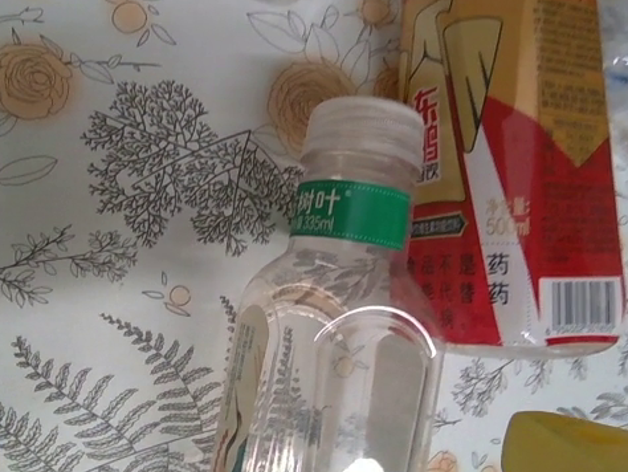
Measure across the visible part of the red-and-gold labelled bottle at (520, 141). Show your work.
Actual span ~ 5.7 cm
Edge pixels: (425, 151), (608, 133)
Span in the image = sqrt((608 - 425)**2 + (151 - 133)**2) = 184 px
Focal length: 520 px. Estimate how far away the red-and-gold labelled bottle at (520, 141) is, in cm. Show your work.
Depth = focal length * actual span / span in the image = 520 * 5.7 / 184 = 16.1 cm
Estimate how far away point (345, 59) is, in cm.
21.2
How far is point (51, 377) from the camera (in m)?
0.173
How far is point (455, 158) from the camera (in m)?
0.168
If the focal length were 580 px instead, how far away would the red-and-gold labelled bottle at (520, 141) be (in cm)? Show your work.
Depth = focal length * actual span / span in the image = 580 * 5.7 / 184 = 18.0 cm
